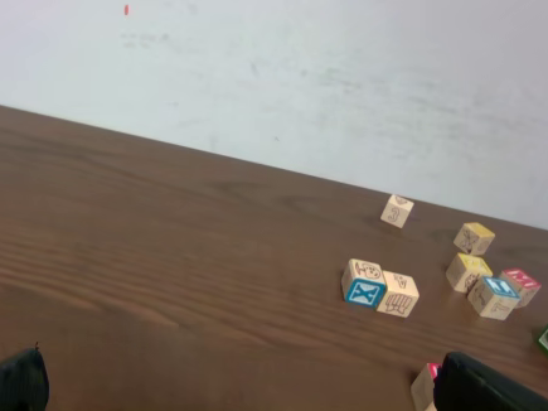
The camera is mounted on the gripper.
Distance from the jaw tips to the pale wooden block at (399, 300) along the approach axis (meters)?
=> 0.235 meters or so.
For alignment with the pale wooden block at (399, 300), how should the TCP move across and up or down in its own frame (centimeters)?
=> Go 14.4 centimeters right and 15.1 centimeters down.
